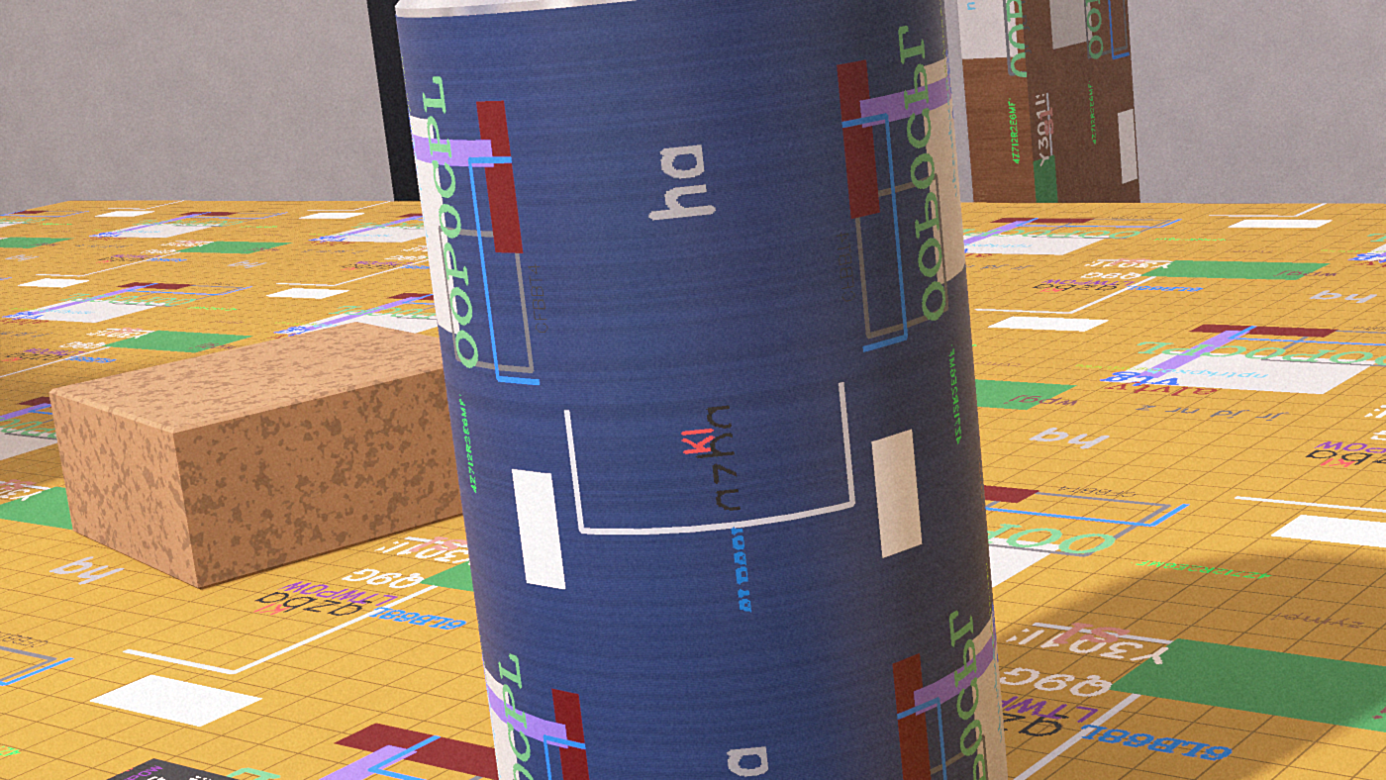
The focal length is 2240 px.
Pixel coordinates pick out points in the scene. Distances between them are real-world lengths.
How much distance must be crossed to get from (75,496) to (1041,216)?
40.8cm

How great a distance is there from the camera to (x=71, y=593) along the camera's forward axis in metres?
0.463

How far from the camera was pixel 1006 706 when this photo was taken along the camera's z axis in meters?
0.346

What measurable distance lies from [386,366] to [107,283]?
43.8 centimetres

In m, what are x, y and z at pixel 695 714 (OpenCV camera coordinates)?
(0.000, 0.037, 0.258)

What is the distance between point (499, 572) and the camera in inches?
10.58

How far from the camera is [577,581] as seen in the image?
0.259m

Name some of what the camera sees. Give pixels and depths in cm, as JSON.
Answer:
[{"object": "box", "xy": [261, 451], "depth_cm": 45.9}]

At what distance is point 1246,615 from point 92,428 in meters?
0.250

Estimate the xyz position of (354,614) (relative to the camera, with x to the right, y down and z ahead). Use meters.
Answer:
(-0.065, 0.043, 0.428)

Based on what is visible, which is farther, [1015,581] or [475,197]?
[1015,581]

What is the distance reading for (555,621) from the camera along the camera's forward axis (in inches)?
10.34

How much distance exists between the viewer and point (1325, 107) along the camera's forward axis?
3.011 m

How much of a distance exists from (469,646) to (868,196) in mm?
176

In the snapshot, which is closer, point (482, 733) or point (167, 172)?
point (482, 733)

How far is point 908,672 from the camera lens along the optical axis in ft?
0.864

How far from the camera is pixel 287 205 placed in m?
1.079

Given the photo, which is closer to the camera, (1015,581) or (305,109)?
(1015,581)
